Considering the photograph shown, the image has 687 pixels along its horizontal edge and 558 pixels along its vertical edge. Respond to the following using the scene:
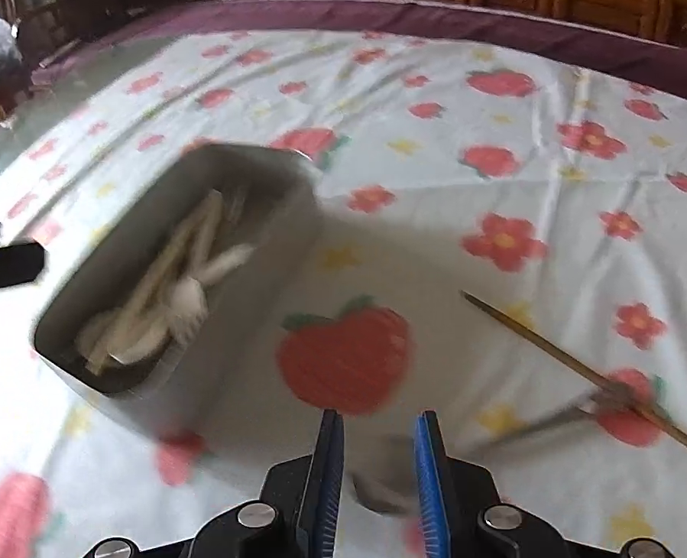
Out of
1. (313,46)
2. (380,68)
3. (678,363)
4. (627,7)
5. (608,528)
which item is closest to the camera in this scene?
(608,528)

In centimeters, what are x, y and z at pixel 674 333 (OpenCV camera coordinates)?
(21.3, 3.2, 24.9)

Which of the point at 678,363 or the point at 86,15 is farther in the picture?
the point at 86,15

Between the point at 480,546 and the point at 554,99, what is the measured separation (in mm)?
497

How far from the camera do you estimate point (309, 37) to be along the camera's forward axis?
650mm

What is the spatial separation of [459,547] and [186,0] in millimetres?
1920

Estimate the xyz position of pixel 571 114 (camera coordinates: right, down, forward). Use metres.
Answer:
(0.234, -0.176, 0.429)

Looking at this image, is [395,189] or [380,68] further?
[380,68]

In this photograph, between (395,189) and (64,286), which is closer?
(64,286)

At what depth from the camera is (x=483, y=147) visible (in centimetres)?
40.0

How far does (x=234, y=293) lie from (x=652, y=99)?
52.2 cm

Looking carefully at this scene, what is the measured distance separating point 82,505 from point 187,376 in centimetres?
11.2

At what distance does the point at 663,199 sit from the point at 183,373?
0.389 metres

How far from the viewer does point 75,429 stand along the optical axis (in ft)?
0.864

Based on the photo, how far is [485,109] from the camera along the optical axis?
446 mm

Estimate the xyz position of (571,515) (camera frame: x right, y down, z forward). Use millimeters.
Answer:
(112, 117, 193)

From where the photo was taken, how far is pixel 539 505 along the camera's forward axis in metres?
0.200

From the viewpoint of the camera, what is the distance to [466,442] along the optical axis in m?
0.229

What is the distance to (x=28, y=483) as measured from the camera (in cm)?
23.9

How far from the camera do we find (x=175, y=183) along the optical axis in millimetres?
355

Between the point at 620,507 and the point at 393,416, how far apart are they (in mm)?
133

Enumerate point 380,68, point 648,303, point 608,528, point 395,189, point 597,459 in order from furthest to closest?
point 380,68
point 395,189
point 648,303
point 597,459
point 608,528

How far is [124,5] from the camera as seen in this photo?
1.569m
